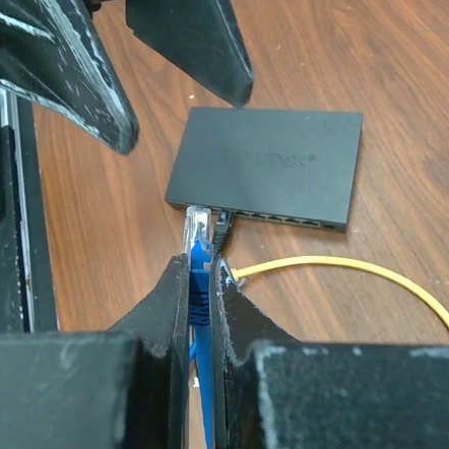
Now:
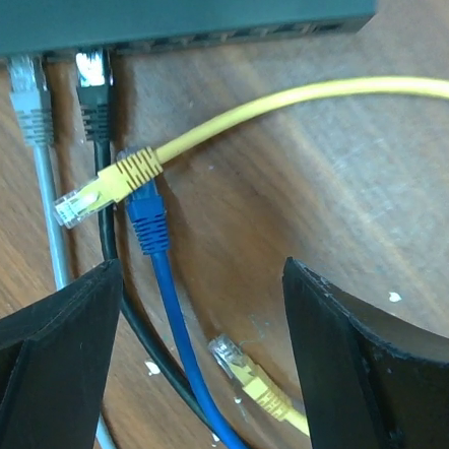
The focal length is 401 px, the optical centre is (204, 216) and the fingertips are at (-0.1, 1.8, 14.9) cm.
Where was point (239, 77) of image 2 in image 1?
[288, 242]
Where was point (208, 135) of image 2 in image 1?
[269, 268]
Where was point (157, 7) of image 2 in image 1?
[258, 200]
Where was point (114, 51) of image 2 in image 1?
[235, 214]
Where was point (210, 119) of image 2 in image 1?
[272, 260]
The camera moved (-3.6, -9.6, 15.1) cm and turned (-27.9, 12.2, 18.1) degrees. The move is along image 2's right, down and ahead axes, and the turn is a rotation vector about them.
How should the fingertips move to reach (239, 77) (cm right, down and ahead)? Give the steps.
In image 1: (288, 242)
Lens distortion: small
With the camera's turn undone = (288, 242) rotated by (27.9, -12.2, -18.1) degrees = (176, 23)
Parallax in x = 176 - 239 = -63 px
Pixels from centre = 176 - 204 = -28 px
Depth = (focal length * move right - pixels from centre * move ahead) / parallax = (401 * (-3.6) - (-28) * 15.1) / (-63) = (-1443.6 - (-422.8)) / (-63) = -1020.8 / (-63) = 16.2 cm
Right of the camera = (x - centre x) * depth / focal length = (239 - 204) * 16.2 / 401 = 1.4 cm
Down from the camera = (y - centre y) * depth / focal length = (77 - 216) * 16.2 / 401 = -5.6 cm
From the fingertips = (right, down, depth) - fingertips = (1.4, -5.6, 16.2) - (-0.1, 1.8, 14.9) = (1.5, -7.4, 1.3) cm
Between the fingers? no
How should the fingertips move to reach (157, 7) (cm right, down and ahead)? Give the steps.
In image 1: (258, 200)
Lens distortion: small, but the shift is too small to rely on once the turn is undone
Estimated depth: about 13.4 cm
Right of the camera = (x - centre x) * depth / focal length = (157 - 204) * 13.4 / 401 = -1.6 cm
Down from the camera = (y - centre y) * depth / focal length = (7 - 216) * 13.4 / 401 = -7.0 cm
From the fingertips = (right, down, depth) - fingertips = (-1.6, -7.0, 13.4) - (-0.1, 1.8, 14.9) = (-1.5, -8.8, -1.5) cm
Between the fingers? no
